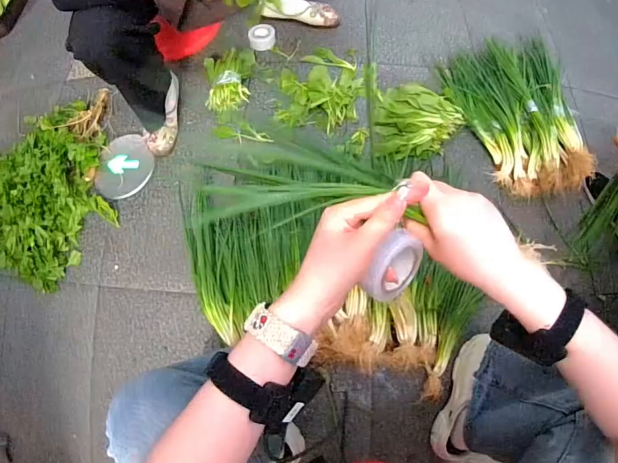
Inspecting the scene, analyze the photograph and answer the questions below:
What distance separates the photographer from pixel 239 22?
1107mm

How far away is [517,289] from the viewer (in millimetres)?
298

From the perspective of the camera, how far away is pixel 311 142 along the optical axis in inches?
37.22

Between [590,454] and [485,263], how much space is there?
234 millimetres

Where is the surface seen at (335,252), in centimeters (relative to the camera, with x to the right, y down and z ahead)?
(2.0, 1.5, 30.9)

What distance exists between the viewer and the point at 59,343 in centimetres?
83.3

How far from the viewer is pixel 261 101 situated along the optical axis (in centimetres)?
99.0

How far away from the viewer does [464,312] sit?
2.576 ft

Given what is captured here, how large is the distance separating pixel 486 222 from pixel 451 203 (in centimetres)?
3.5

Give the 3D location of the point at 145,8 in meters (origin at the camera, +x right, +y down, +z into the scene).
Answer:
(-0.330, -0.442, 0.685)

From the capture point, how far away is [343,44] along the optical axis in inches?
41.44

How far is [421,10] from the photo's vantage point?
1.12m

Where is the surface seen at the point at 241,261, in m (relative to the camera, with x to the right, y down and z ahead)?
(-0.135, 0.060, 0.821)

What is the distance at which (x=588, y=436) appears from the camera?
0.987ft
